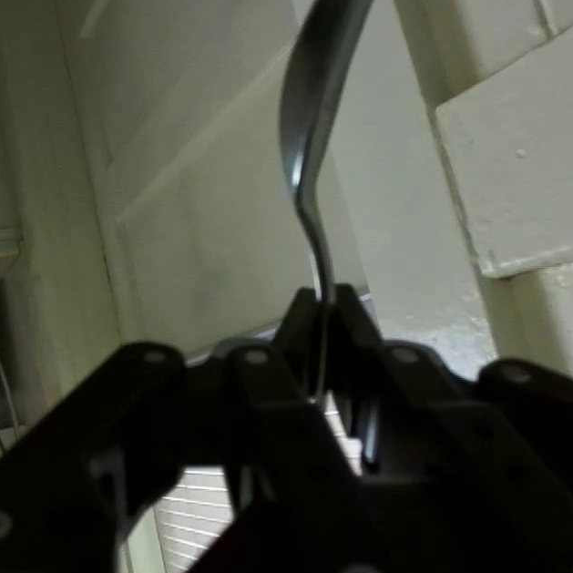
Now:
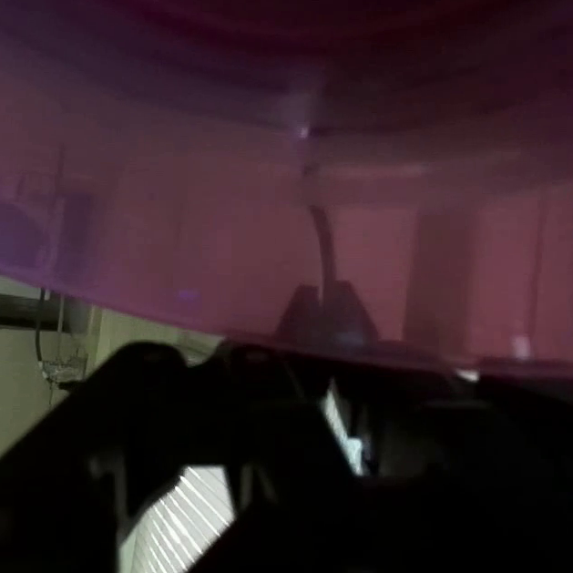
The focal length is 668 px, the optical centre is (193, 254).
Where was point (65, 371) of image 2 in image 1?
hidden
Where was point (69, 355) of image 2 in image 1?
hidden
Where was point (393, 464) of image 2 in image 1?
on the gripper
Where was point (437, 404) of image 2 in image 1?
on the gripper
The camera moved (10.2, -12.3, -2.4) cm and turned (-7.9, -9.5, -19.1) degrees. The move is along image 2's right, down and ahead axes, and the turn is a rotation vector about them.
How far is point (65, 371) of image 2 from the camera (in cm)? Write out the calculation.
In image 1: hidden, so can't triangulate
Estimated depth ≈ 144.4 cm
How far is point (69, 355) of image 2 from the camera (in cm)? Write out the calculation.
In image 1: hidden, so can't triangulate
Estimated depth ≈ 147.2 cm
